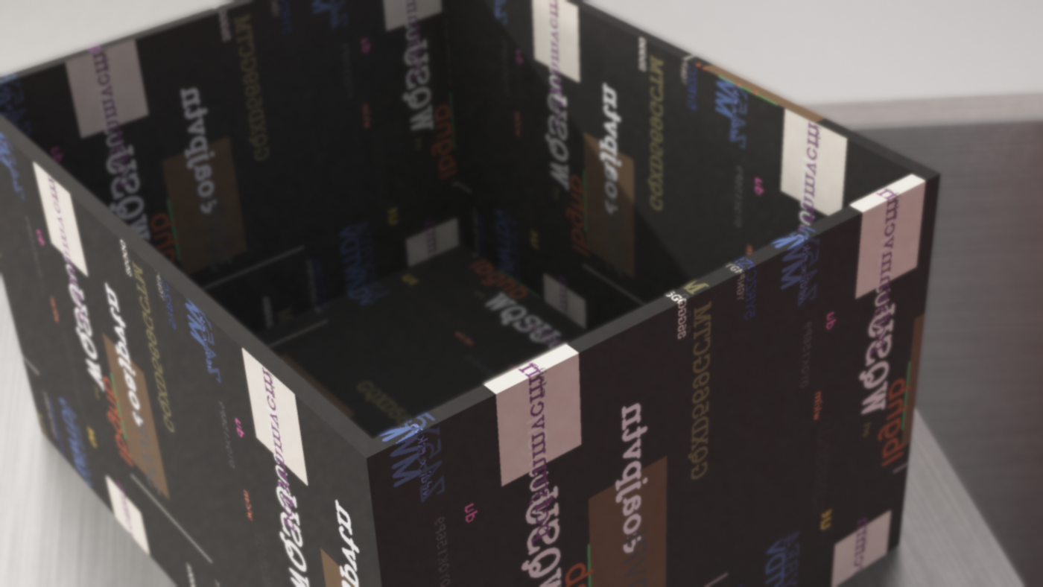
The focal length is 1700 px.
The camera is separated from the spot at pixel [169, 317] by 24.3 centimetres.
The spot at pixel [393, 167] has a depth from the camera of 35.5 centimetres.
With the spot at pixel [441, 148] set to zero depth, the spot at pixel [921, 405] sits at 10.9 centimetres.
The vector from the spot at pixel [169, 317] to the spot at pixel [441, 148] has a length of 12.8 centimetres.
The distance between the lens and the spot at pixel [426, 407] is 32.8 centimetres.
